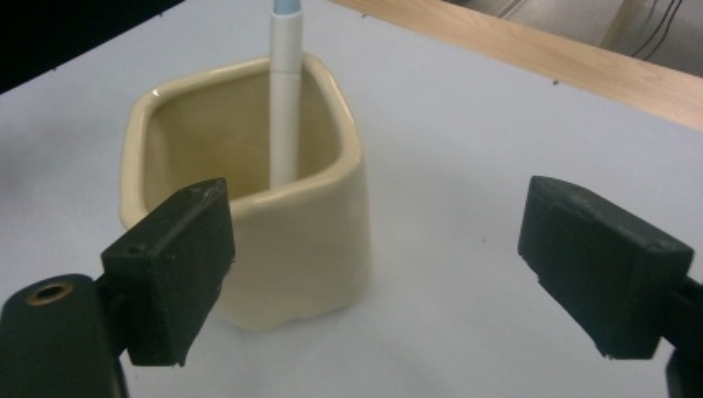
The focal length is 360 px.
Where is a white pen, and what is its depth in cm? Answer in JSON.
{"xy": [284, 100], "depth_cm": 15.1}
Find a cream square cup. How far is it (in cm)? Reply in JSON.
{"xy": [251, 218], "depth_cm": 11.9}
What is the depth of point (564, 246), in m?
0.081
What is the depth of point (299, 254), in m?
0.143
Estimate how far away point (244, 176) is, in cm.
19.6
